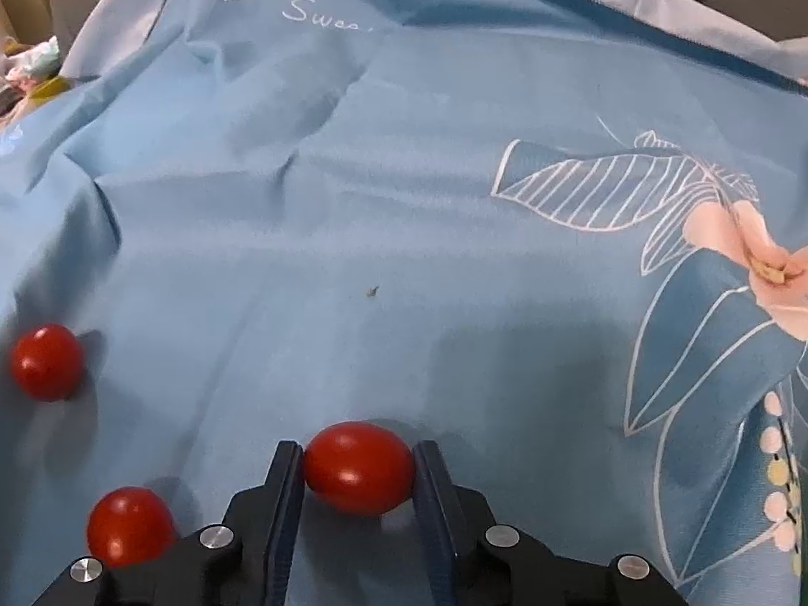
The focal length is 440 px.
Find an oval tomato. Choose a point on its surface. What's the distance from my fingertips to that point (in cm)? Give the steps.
Where the fingertips would meet: pixel (360, 461), depth ≈ 12.9 cm
Oval tomato: pixel (357, 466), depth ≈ 10.6 cm
Forward = object depth − fingertip depth = 10.6 − 12.9 = -2.3 cm
Right of the fingertips ≈ -0.1 cm
Down from the fingertips ≈ -0.5 cm
Distance = √(forward² + right² + down²) = √((-2.3)² + (-0.1)² + (-0.5)²) = 2.4 cm
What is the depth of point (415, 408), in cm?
13.7
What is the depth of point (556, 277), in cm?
14.7
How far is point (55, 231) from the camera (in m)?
0.168
